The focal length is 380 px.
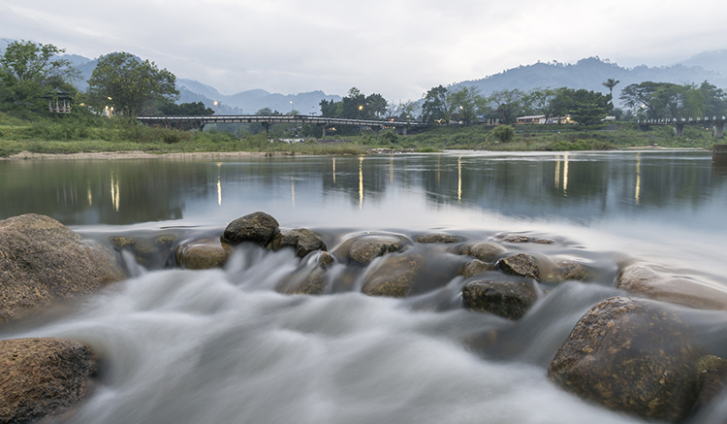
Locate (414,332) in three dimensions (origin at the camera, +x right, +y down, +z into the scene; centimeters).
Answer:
(67, 159, 496)

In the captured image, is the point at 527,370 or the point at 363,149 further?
the point at 363,149

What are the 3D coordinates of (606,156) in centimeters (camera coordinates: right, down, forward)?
(2578, -587, 3991)

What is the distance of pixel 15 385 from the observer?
308 cm

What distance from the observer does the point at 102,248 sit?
22.0 ft

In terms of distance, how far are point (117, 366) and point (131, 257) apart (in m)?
3.14

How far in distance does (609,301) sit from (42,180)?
70.3 ft

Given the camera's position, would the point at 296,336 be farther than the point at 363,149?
No

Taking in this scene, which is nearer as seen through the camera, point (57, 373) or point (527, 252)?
point (57, 373)

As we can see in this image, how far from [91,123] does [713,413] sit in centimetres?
7268

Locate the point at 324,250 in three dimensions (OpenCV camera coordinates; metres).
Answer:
(-0.73, 0.72, 7.01)

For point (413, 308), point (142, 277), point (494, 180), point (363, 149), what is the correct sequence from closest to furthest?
point (413, 308)
point (142, 277)
point (494, 180)
point (363, 149)

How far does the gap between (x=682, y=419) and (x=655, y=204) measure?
10167 millimetres

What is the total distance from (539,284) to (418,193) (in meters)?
9.23

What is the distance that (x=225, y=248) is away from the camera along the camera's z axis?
7.18 meters

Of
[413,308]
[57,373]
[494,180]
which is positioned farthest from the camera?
[494,180]

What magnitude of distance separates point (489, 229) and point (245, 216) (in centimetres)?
509

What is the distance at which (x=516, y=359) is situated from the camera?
4191mm

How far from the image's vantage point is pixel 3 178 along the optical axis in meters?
17.8

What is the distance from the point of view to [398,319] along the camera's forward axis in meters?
5.23

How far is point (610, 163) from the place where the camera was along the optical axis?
93.5ft

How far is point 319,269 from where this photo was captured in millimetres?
6336

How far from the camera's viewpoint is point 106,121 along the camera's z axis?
6194 centimetres
